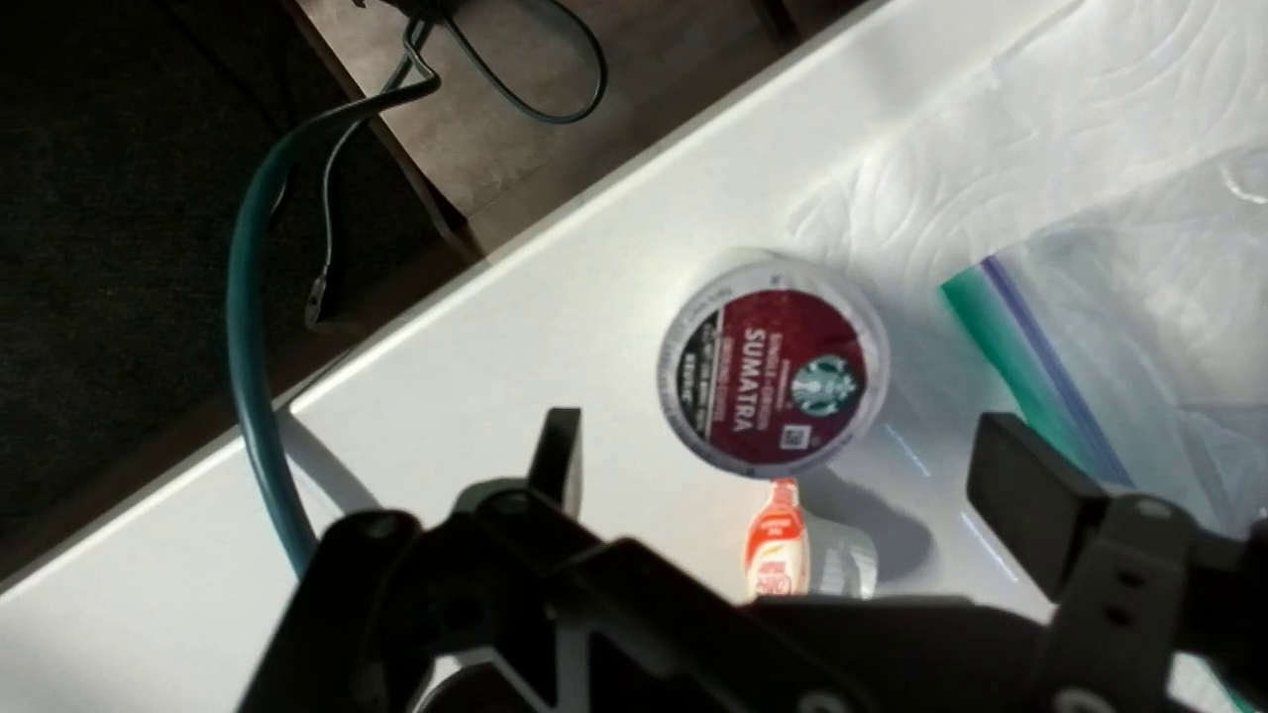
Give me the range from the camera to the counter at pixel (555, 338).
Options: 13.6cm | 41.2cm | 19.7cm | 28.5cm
19.7cm
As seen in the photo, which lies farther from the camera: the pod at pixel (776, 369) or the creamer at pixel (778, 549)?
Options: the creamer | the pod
the creamer
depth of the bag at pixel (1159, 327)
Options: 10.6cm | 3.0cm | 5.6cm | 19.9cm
19.9cm
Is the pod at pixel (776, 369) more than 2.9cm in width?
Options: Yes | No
Yes
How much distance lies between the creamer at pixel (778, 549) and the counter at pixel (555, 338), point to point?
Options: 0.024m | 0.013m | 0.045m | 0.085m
0.085m
